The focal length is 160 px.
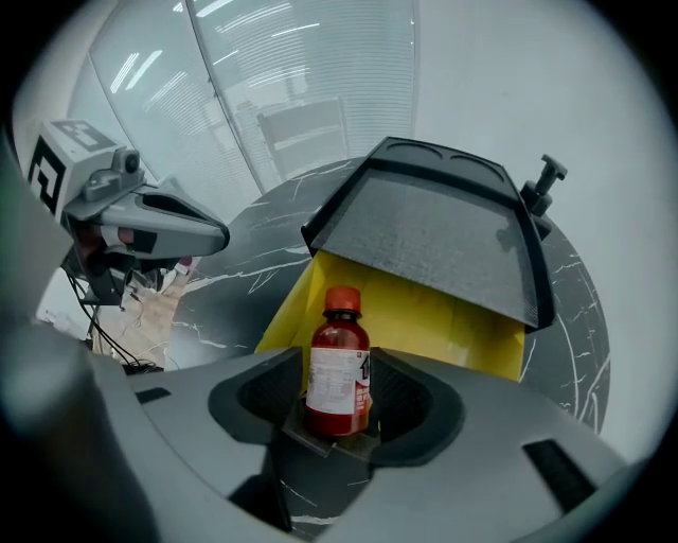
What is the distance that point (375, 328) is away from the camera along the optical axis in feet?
0.474

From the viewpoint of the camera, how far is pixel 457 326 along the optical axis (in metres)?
0.131

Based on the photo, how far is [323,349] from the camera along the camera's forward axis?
100 millimetres

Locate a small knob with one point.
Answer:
(548, 175)

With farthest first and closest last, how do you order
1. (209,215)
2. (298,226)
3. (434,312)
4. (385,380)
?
(298,226)
(434,312)
(209,215)
(385,380)

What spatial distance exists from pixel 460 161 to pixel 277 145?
1.928 ft

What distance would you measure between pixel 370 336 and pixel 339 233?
0.321ft

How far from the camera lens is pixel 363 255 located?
0.122m

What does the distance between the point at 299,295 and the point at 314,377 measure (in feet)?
0.216

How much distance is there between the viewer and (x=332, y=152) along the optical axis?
2.077ft

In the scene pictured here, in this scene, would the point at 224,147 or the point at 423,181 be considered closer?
the point at 423,181

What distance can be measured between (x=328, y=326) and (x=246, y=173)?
1415 mm

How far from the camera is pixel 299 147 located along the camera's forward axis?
1.754 ft

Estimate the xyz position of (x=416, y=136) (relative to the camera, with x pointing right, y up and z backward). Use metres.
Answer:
(0.467, 0.799, -0.734)

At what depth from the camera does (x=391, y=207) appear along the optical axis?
147 mm

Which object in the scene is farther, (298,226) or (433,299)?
(298,226)

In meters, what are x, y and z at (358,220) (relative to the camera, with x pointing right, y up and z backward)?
(0.018, 0.046, -0.142)

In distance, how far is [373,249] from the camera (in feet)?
0.405
